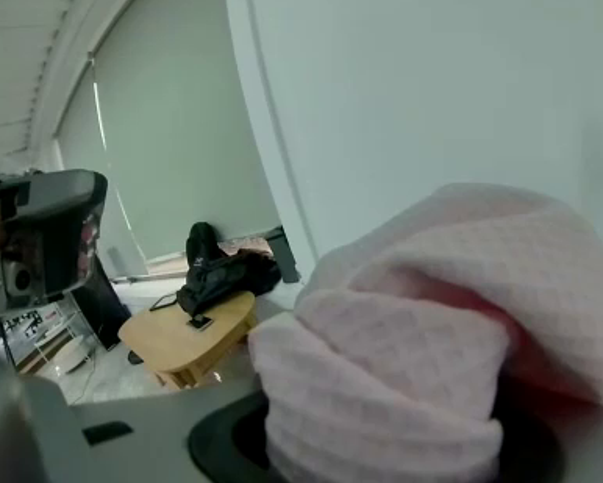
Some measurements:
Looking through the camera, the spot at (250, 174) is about 122 cm away.
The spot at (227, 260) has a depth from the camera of 120 cm.
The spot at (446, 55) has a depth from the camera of 48 cm.
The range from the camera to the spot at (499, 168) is 51 cm.
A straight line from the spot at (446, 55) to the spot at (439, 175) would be 36 cm long.
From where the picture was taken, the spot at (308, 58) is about 68 cm away.
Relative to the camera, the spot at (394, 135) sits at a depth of 65 cm.
